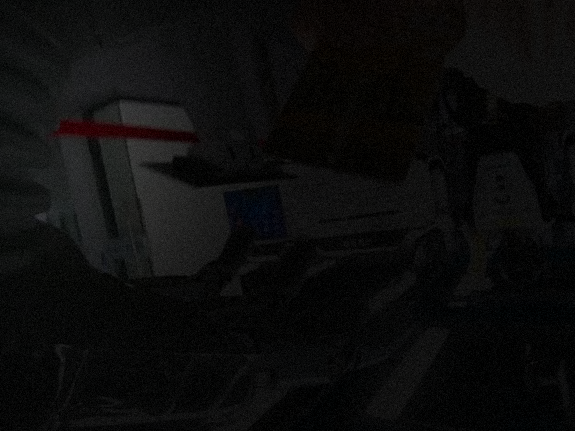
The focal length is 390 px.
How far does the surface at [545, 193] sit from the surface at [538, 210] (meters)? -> The distance is about 0.09 metres.
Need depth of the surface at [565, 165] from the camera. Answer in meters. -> Close to 1.50 metres.
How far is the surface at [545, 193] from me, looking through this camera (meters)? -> It's roughly 1.51 metres from the lens.
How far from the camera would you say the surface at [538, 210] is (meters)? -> Somewhere near 1.48 metres.
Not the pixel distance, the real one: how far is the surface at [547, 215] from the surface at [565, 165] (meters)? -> Estimated: 0.22 metres.
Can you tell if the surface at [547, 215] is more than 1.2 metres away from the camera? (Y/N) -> Y
